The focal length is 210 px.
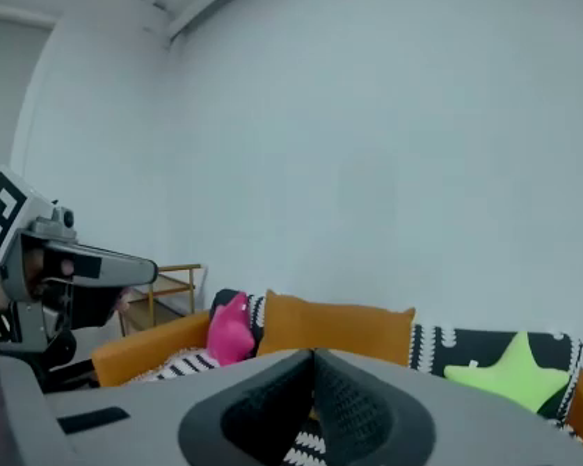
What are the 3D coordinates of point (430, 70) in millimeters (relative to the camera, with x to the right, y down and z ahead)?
(473, -587, 553)

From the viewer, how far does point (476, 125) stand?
0.491m

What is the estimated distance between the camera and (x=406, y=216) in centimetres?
62.4

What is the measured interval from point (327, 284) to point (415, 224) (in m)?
0.379

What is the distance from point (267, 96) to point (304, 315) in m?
0.973

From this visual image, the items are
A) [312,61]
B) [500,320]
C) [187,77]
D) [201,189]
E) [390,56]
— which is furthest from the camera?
[187,77]

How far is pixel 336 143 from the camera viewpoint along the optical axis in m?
0.755

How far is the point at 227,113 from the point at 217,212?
546 millimetres

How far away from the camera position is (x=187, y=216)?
124.4 centimetres

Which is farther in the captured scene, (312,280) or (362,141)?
(312,280)

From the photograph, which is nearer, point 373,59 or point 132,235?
point 373,59

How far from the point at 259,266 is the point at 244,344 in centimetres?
34.6

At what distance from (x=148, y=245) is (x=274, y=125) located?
4.152ft

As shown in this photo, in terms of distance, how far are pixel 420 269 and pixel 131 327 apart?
159.6 centimetres

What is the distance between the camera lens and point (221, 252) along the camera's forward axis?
3.538ft

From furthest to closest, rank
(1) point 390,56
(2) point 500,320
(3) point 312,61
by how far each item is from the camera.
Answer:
(3) point 312,61 > (1) point 390,56 > (2) point 500,320

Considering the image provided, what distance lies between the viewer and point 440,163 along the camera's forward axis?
56.4 cm

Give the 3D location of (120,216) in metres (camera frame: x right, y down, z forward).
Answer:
(-1.195, -0.128, 1.282)

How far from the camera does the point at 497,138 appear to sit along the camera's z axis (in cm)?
45.7

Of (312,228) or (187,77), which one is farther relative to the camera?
(187,77)

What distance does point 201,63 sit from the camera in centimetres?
126.0

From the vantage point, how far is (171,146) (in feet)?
4.466

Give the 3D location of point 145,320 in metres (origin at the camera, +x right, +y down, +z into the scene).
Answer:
(-0.848, 0.487, 1.043)
